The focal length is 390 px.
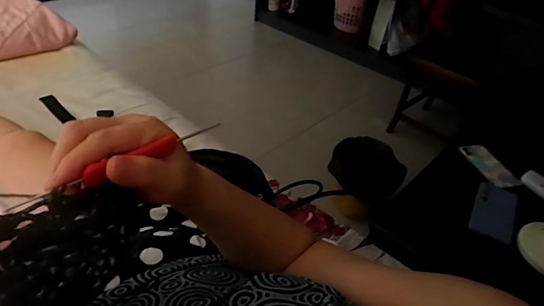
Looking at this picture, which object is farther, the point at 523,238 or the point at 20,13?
the point at 20,13

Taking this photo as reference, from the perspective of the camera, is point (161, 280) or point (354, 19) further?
point (354, 19)

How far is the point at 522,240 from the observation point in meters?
0.750

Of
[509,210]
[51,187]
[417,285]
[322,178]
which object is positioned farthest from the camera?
[322,178]

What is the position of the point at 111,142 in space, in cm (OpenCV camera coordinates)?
(-10.0, -0.6, 24.1)

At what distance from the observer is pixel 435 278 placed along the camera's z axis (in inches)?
12.13

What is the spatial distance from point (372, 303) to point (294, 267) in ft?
0.341

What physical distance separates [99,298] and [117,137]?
0.193 m

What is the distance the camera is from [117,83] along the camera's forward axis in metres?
1.020

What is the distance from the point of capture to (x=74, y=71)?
1.025 m

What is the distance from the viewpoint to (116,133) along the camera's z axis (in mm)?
244

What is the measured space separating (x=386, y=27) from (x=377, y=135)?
0.898m

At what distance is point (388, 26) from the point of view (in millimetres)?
2436

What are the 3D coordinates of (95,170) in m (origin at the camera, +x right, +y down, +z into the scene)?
(-0.106, 0.011, 0.233)

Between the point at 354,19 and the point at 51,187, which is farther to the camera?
the point at 354,19

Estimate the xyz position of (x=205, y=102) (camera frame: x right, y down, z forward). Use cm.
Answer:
(-38.0, -28.8, 221.3)

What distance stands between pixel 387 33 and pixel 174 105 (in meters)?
1.380

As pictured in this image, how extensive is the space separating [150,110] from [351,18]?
201.3cm

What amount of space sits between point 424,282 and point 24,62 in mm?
1128

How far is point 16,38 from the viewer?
3.501ft

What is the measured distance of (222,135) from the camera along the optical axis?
222.3 cm

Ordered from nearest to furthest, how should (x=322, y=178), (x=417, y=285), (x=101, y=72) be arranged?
(x=417, y=285) → (x=101, y=72) → (x=322, y=178)

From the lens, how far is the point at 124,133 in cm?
24.8
